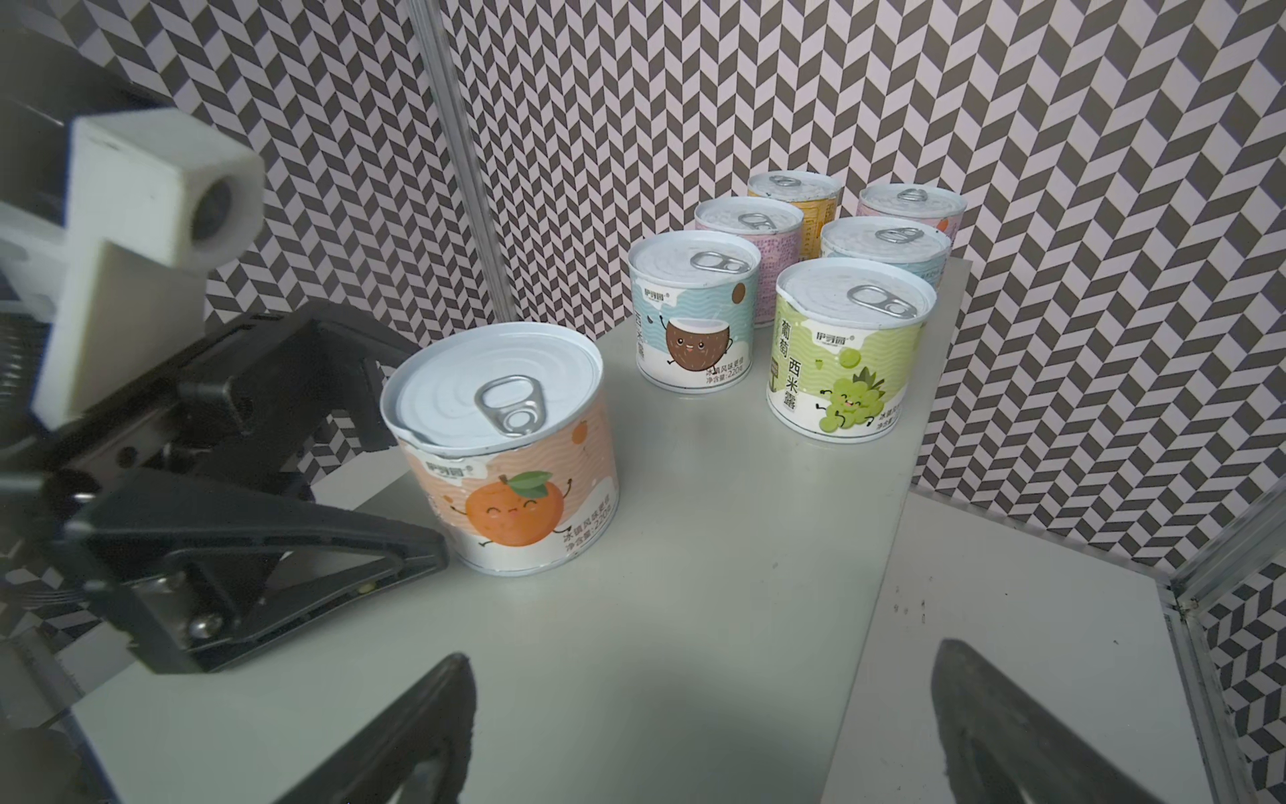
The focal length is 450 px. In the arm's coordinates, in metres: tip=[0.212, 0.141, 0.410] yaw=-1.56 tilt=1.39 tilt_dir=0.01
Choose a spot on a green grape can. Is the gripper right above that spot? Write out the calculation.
Green grape can: pixel (854, 308)
Where the gripper would land: (670, 766)
Gap right in the image ≈ 0.083 m
Gap up in the image ≈ 0.139 m
Image right, in the arm's axes = (cos(yaw), sin(yaw)) = (cos(-1.56), sin(-1.56)) = (0.011, -1.000)
Image up, in the arm's axes = (-sin(yaw), cos(yaw)) = (1.000, 0.011)
Move = gap right × image right + gap up × image up = 0.083 × (0.011, -1.000) + 0.139 × (1.000, 0.011) = (0.140, -0.081) m
New position = tip + move = (0.212, 0.141) + (0.140, -0.081) = (0.352, 0.060) m
Length of the move = √(0.140² + (-0.081)²) = 0.162 m
Lined up (within 0.02 m)? 0.162 ≥ 0.02, so no
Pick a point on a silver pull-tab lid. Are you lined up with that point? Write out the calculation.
Silver pull-tab lid: pixel (520, 417)
Where the gripper would land: (670, 766)
Gap right in the image ≈ -0.048 m
Gap up in the image ≈ 0.074 m
Image right, in the arm's axes = (cos(yaw), sin(yaw)) = (cos(-1.56), sin(-1.56)) = (0.011, -1.000)
Image up, in the arm's axes = (-sin(yaw), cos(yaw)) = (1.000, 0.011)
Move = gap right × image right + gap up × image up = -0.048 × (0.011, -1.000) + 0.074 × (1.000, 0.011) = (0.073, 0.049) m
New position = tip + move = (0.212, 0.141) + (0.073, 0.049) = (0.285, 0.190) m
Length of the move = √(0.073² + 0.049²) = 0.088 m
Lined up (within 0.02 m)? 0.088 ≥ 0.02, so no
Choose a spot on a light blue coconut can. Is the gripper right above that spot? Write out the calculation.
Light blue coconut can: pixel (904, 244)
Where the gripper would land: (670, 766)
Gap right in the image ≈ 0.132 m
Gap up in the image ≈ 0.209 m
Image right, in the arm's axes = (cos(yaw), sin(yaw)) = (cos(-1.56), sin(-1.56)) = (0.011, -1.000)
Image up, in the arm's axes = (-sin(yaw), cos(yaw)) = (1.000, 0.011)
Move = gap right × image right + gap up × image up = 0.132 × (0.011, -1.000) + 0.209 × (1.000, 0.011) = (0.210, -0.130) m
New position = tip + move = (0.212, 0.141) + (0.210, -0.130) = (0.422, 0.011) m
Length of the move = √(0.210² + (-0.130)²) = 0.247 m
Lined up (within 0.02 m)? 0.247 ≥ 0.02, so no
